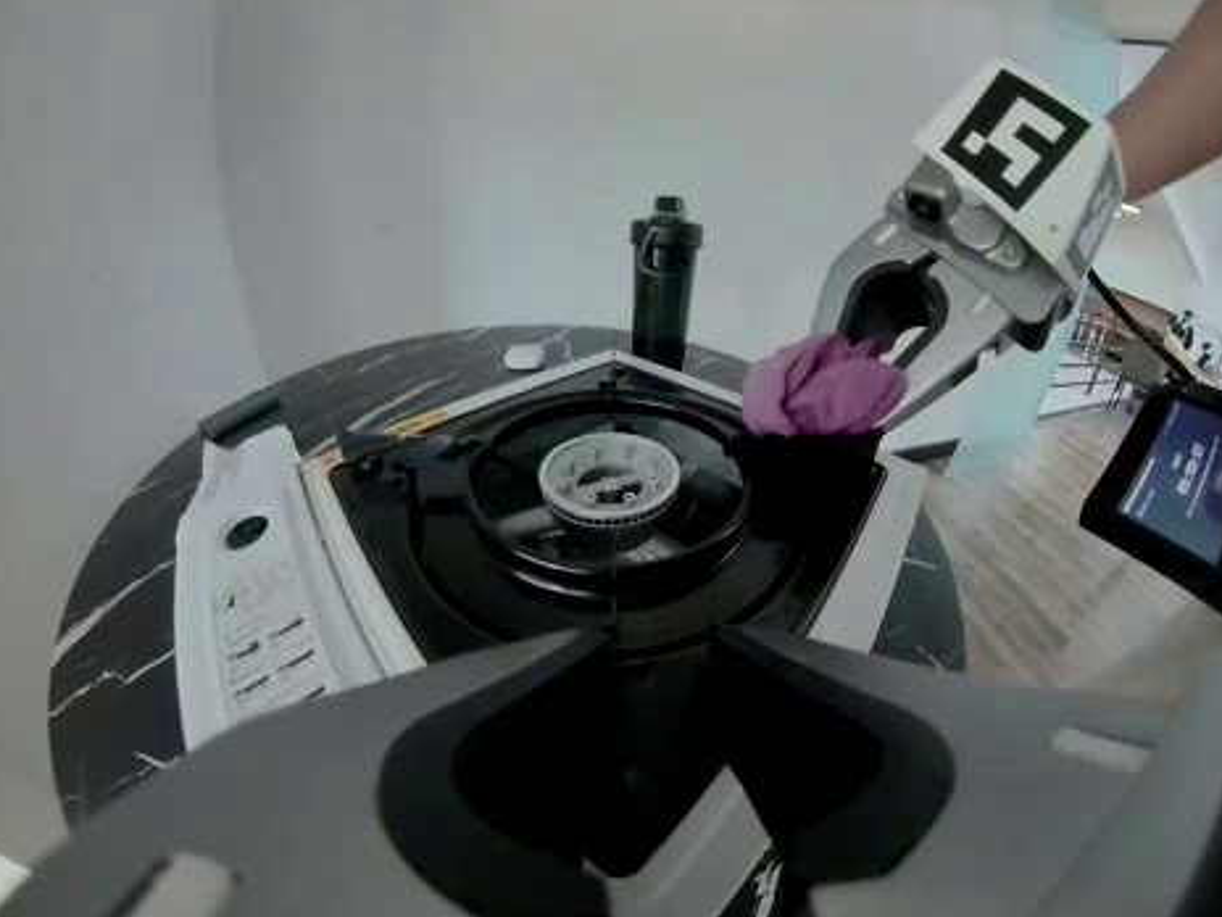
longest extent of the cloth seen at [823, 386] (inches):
3.3
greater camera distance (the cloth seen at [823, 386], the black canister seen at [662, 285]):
black canister
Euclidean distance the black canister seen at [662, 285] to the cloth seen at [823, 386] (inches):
12.4
